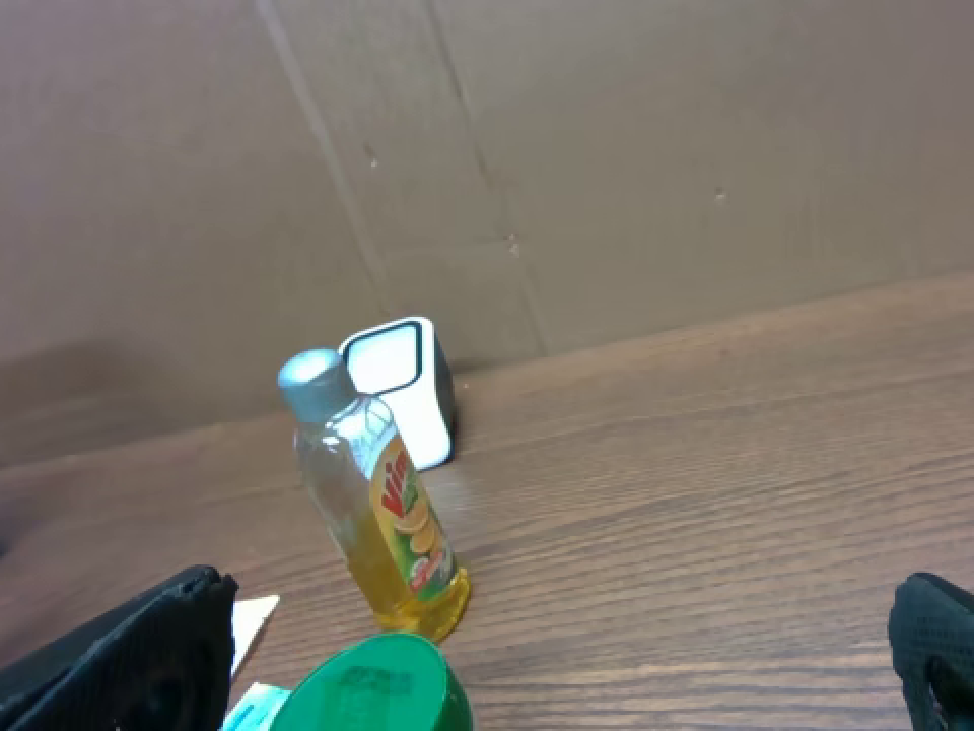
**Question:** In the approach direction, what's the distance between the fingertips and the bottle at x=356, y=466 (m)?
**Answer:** 0.192 m

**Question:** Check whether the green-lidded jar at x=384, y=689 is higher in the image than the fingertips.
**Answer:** No

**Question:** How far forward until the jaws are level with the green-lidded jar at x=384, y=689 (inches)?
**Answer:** 3.4 in

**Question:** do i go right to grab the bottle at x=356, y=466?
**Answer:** No

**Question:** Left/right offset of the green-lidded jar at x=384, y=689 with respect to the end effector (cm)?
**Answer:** Left by 6.8 cm

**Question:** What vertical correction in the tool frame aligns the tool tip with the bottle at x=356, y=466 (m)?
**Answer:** Down by 0.104 m

